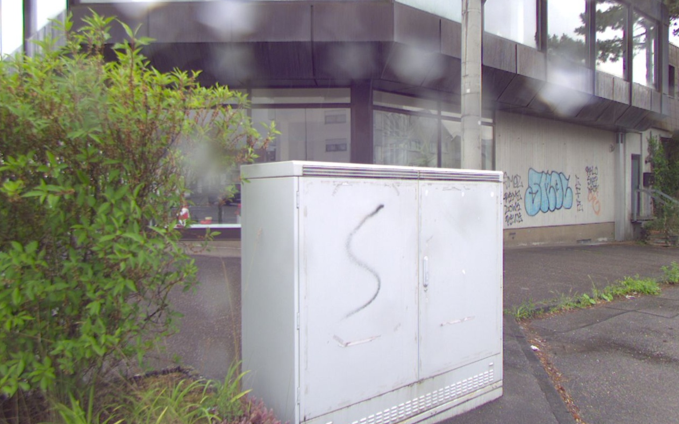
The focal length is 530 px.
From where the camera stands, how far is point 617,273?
9.70 meters

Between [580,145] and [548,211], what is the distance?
8.81 feet

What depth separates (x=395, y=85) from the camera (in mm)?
10365

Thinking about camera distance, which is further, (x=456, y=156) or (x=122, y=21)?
(x=456, y=156)

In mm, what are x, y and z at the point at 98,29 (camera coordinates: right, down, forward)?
(-907, -662, 2001)

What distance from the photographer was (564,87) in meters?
12.9

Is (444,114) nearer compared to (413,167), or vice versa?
(413,167)

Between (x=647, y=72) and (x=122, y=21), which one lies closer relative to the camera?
(x=122, y=21)

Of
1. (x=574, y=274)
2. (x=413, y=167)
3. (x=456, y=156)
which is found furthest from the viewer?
(x=456, y=156)

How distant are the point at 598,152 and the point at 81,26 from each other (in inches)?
694

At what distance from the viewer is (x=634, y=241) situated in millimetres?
16868

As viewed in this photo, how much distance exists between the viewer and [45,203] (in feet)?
5.69

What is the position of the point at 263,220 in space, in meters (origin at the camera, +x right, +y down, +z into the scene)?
(-0.40, 0.04, 2.77)

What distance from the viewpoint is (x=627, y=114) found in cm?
1593

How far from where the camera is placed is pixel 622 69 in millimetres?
17936

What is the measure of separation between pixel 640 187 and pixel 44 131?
19.6 m

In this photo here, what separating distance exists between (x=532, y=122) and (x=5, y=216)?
14.1 metres

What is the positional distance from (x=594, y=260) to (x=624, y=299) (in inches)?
140

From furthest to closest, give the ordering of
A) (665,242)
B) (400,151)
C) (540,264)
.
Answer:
1. (665,242)
2. (400,151)
3. (540,264)

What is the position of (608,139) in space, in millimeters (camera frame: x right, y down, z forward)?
(8847, -2284, 17433)

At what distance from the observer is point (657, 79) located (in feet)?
56.1

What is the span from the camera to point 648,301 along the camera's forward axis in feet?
26.1

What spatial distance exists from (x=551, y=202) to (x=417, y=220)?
520 inches
